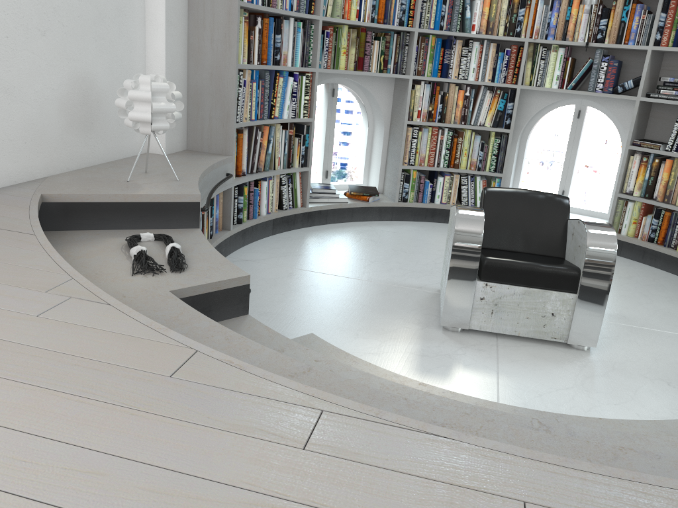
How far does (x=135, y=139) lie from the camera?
3599 millimetres

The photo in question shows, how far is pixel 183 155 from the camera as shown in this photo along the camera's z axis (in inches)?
149

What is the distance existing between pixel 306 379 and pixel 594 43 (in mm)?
4217

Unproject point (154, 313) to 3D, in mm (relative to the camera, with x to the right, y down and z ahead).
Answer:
(-612, 255, 1947)

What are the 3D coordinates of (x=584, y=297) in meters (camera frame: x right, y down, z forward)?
(1.26, 0.31, 3.03)

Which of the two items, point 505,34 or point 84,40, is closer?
point 84,40

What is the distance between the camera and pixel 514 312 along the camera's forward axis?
3114mm

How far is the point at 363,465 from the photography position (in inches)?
41.2

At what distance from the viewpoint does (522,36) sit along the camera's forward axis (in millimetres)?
4921

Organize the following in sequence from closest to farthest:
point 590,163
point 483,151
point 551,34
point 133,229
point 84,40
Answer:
point 133,229
point 84,40
point 551,34
point 483,151
point 590,163

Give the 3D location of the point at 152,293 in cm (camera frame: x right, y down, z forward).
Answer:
(-67, 20, 210)

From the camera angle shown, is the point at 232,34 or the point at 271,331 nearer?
the point at 271,331

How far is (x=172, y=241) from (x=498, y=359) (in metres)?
1.69

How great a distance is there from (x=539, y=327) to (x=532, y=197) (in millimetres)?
821

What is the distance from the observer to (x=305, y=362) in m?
2.07

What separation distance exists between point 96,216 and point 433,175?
3.35m

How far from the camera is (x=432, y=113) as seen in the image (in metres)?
5.12

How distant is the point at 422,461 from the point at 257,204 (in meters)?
3.43

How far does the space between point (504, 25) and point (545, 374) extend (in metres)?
3.26

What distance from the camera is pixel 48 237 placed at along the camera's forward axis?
2.57m

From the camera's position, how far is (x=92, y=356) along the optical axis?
4.34 feet

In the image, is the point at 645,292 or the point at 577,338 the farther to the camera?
the point at 645,292

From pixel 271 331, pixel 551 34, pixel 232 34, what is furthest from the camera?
pixel 551 34
